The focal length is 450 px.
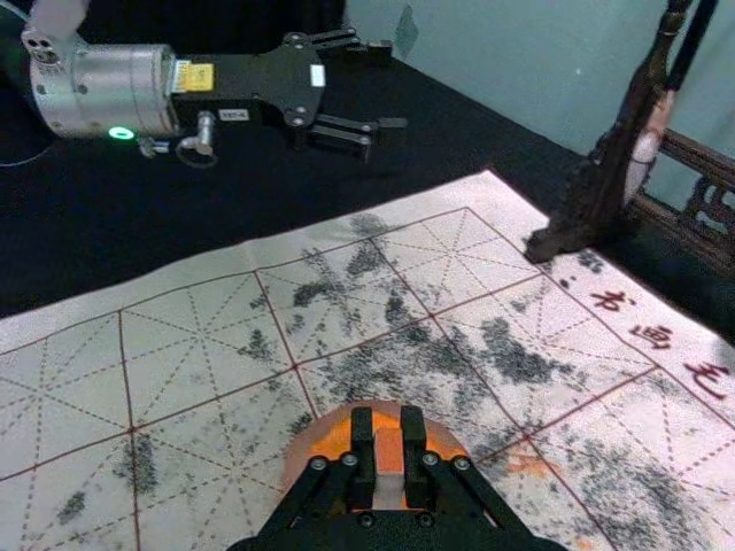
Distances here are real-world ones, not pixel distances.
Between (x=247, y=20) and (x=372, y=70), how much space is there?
27.6cm

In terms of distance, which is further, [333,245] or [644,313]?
[333,245]

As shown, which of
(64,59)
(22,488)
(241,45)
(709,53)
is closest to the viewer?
(22,488)

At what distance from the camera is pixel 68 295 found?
33.7 centimetres

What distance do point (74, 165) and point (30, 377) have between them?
29.0cm

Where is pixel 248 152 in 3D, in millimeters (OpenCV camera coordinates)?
(-128, -137, 499)

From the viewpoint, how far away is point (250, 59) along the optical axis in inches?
11.51

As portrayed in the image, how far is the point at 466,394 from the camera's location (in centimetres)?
26.4

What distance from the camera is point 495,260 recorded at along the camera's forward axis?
0.35 m

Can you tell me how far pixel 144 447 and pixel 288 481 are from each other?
90mm

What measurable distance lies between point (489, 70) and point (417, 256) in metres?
0.33

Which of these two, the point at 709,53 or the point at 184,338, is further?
the point at 709,53

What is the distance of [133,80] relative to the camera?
0.27 metres

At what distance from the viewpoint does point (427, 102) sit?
1.924 feet

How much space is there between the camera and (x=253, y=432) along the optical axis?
0.828ft

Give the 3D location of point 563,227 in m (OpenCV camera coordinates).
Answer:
(0.147, -0.036, 0.333)

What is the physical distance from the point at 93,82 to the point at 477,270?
28.1cm

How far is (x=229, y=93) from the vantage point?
0.28m

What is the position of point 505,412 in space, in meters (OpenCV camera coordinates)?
(0.080, 0.077, 0.254)

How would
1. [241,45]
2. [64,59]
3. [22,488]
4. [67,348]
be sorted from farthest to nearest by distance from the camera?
[241,45] > [67,348] > [64,59] > [22,488]

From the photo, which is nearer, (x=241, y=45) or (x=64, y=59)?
(x=64, y=59)

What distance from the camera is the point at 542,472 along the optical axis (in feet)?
0.75

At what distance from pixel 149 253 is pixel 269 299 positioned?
12.2 cm
